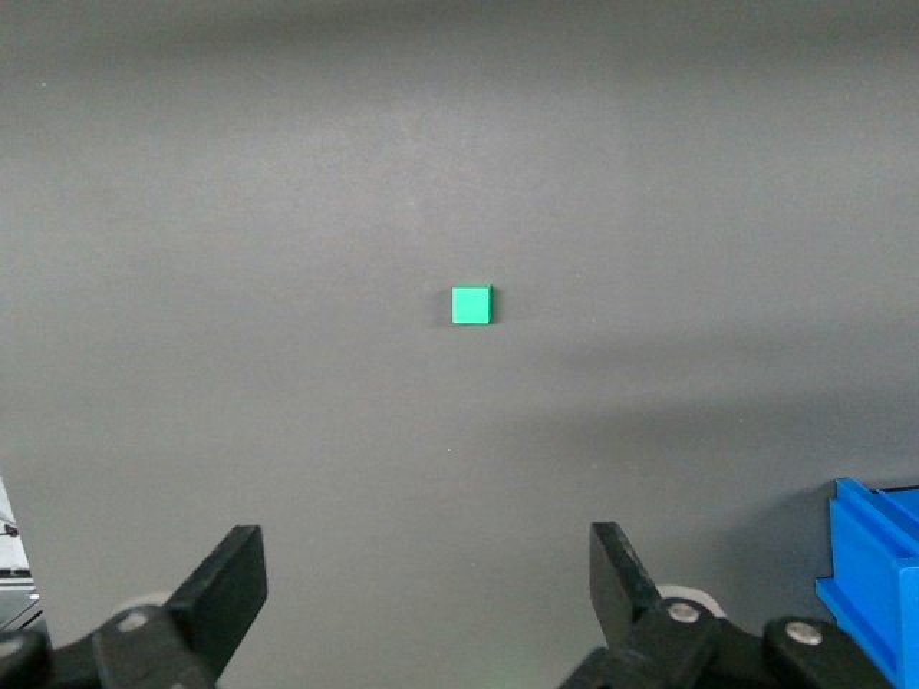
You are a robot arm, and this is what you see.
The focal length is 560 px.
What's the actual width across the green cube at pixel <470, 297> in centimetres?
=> Around 3.7cm
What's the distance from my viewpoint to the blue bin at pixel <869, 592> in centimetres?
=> Around 50.8cm
